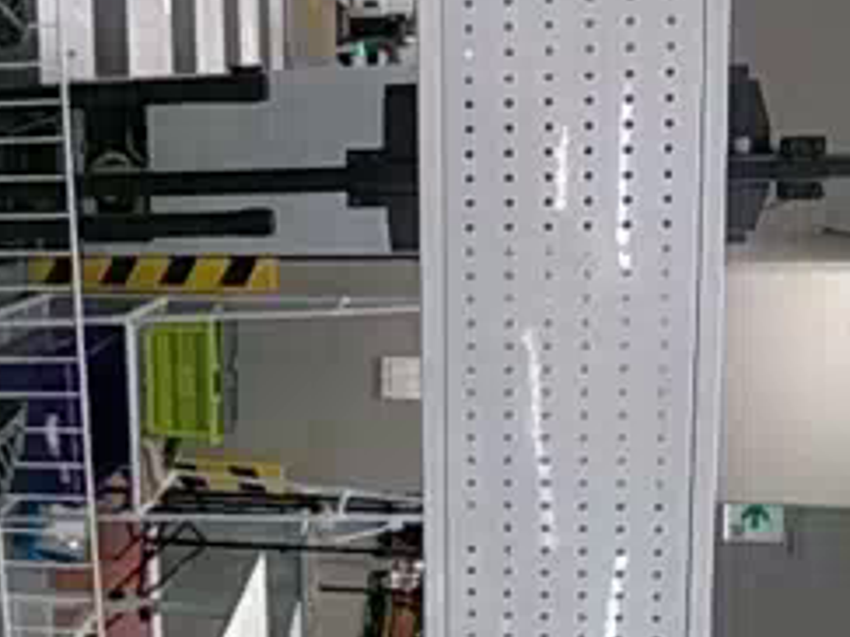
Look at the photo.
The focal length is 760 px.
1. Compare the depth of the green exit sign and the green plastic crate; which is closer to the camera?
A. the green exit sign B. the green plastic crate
B
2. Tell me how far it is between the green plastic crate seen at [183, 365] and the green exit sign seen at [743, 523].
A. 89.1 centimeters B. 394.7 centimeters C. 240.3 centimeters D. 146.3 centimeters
C
